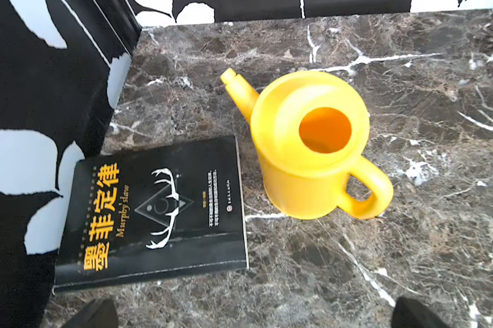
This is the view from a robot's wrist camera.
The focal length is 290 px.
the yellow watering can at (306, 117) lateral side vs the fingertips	Right
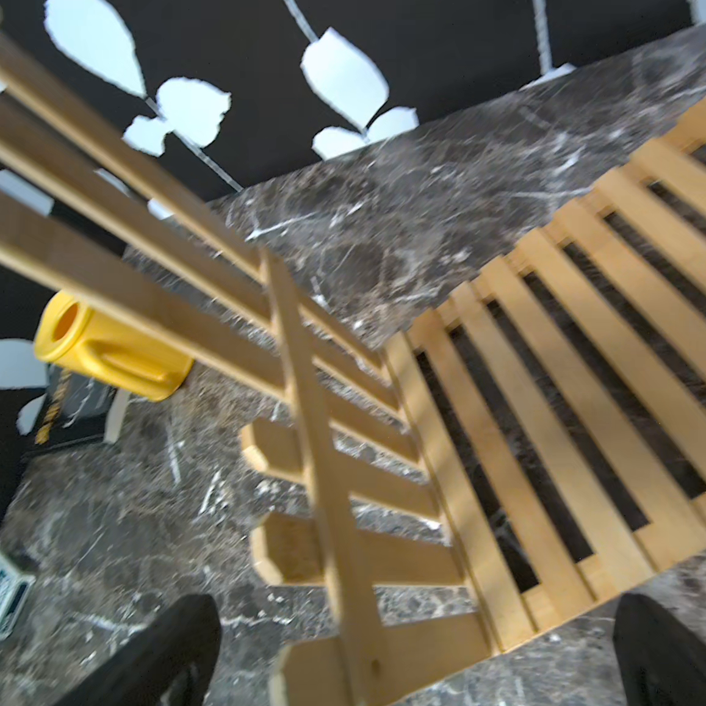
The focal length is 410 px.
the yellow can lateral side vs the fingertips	Left
